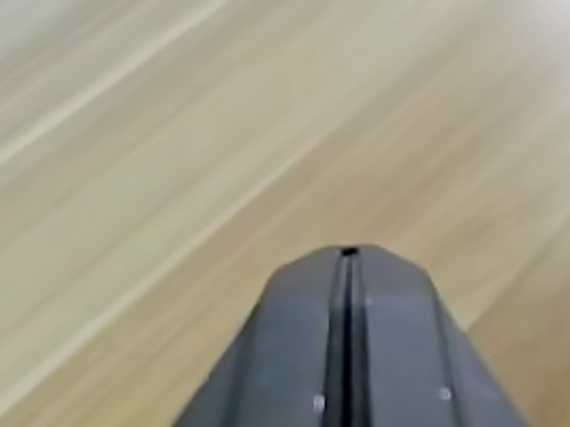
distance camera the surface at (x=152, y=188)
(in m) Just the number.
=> 0.212
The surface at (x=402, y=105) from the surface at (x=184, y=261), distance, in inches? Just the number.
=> 3.0
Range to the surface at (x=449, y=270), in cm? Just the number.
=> 14.1
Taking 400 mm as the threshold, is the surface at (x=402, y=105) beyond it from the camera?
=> no
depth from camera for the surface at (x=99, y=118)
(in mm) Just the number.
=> 261
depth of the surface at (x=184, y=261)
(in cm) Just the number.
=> 18.1
